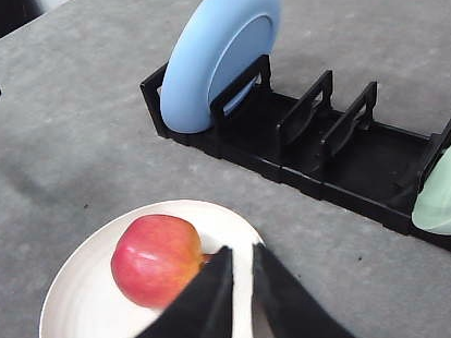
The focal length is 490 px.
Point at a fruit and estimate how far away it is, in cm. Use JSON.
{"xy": [158, 256], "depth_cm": 39.8}
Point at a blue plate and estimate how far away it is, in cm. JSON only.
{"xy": [230, 29], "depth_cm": 46.7}
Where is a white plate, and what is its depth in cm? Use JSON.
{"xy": [90, 320], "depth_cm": 42.7}
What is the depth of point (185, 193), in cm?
53.0
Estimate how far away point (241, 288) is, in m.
0.426
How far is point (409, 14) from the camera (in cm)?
71.5
